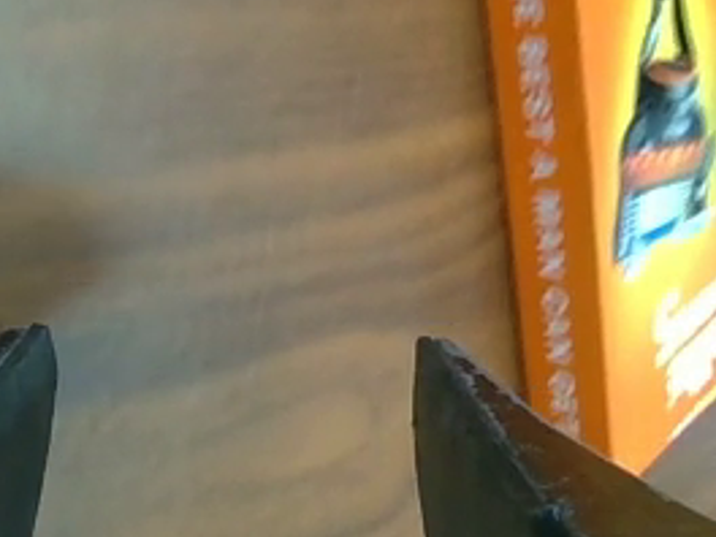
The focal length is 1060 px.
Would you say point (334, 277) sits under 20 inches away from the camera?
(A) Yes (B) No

A

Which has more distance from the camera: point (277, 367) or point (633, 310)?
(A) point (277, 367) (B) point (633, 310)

B

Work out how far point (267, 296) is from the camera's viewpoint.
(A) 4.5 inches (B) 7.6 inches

B

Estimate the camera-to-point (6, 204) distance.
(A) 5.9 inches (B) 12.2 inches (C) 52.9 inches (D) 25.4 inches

A

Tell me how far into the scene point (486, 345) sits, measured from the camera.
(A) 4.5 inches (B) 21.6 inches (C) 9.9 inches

C

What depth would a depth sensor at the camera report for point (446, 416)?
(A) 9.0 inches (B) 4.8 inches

B

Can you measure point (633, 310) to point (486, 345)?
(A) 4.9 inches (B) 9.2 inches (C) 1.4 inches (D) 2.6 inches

C

